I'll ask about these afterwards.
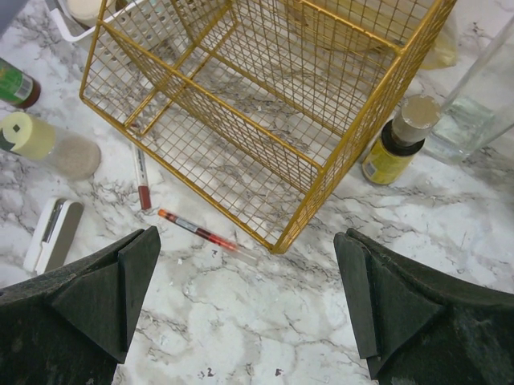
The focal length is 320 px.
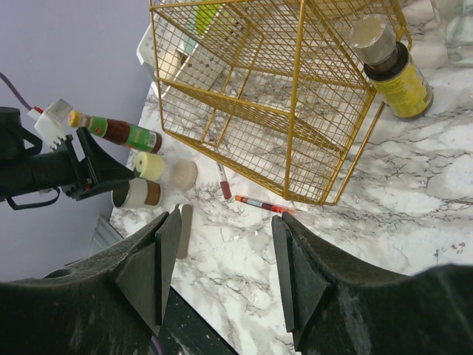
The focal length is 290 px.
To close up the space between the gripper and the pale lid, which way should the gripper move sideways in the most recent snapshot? Right
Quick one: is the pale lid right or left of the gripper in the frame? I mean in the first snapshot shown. Left
